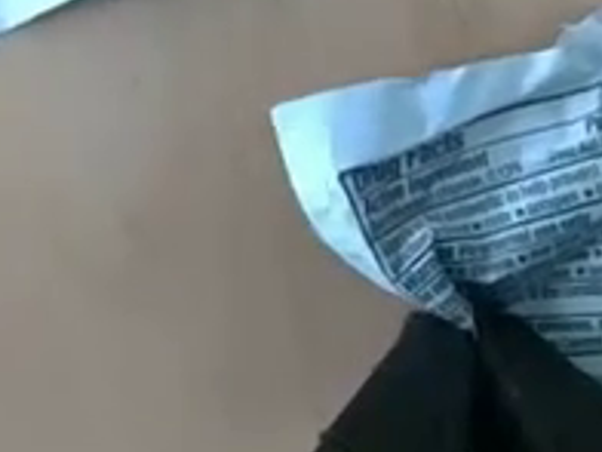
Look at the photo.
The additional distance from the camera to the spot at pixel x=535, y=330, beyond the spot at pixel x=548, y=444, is 3.0 cm.
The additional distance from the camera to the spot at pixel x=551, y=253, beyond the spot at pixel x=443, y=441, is 2.6 cm.
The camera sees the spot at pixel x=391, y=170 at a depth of 9.8 cm.
